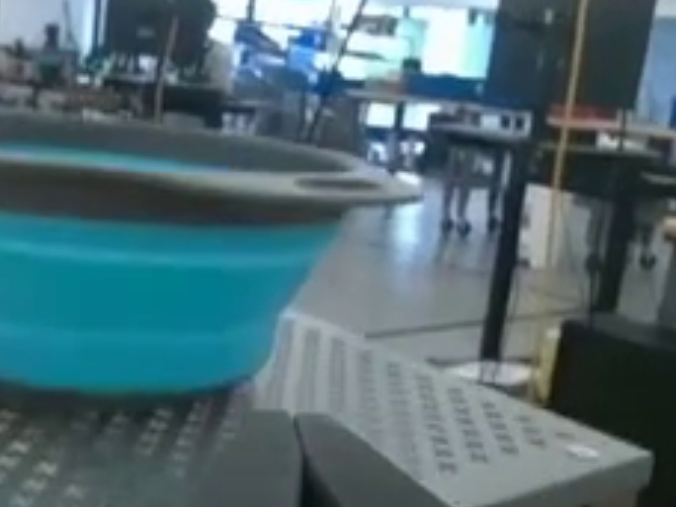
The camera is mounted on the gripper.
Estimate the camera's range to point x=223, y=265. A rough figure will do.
0.3 m

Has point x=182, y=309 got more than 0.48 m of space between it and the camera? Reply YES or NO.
NO

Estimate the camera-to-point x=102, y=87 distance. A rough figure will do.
4.7 m

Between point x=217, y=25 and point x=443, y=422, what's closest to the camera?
Point x=443, y=422

